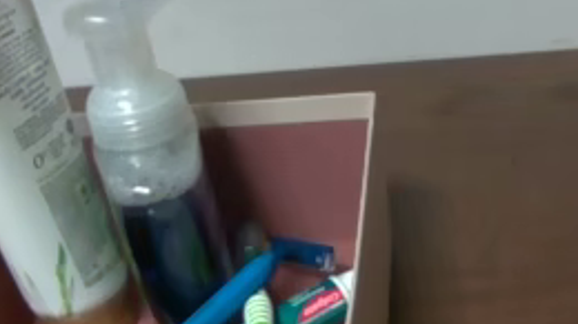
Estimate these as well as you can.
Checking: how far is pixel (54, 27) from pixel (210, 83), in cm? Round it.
14cm

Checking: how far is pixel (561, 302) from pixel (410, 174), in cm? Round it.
14cm

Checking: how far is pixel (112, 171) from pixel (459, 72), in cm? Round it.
35cm

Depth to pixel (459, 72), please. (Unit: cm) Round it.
58cm

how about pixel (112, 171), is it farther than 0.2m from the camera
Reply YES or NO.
YES

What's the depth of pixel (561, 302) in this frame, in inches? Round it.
13in

